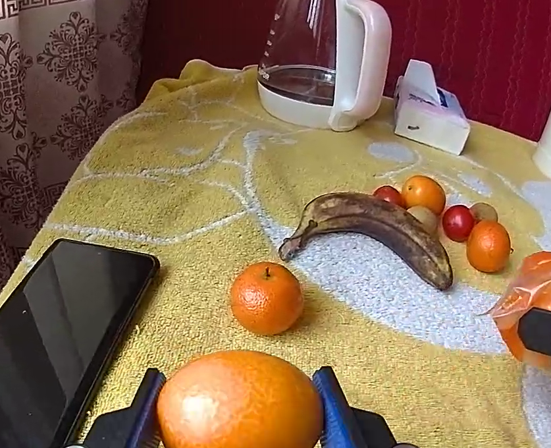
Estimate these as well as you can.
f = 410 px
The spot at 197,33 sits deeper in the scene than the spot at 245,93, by 46.1 cm.
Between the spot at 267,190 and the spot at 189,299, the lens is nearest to the spot at 189,299.
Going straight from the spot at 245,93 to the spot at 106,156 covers 23.5 cm.
